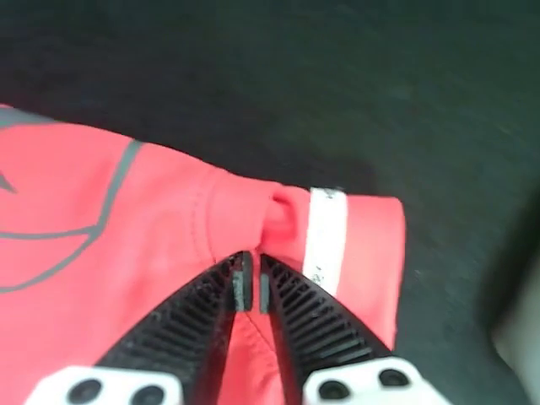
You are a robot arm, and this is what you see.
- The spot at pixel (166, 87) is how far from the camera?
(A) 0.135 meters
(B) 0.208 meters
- A
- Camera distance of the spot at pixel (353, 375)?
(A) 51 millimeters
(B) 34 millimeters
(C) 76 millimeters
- C
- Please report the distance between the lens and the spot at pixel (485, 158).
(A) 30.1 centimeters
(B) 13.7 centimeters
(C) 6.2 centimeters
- B
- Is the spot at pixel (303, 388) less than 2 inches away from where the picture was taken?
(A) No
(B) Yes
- A
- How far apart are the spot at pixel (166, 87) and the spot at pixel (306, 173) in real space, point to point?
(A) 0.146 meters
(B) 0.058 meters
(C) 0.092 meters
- B
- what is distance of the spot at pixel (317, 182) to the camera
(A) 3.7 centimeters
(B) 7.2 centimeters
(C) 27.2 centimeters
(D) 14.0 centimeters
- D
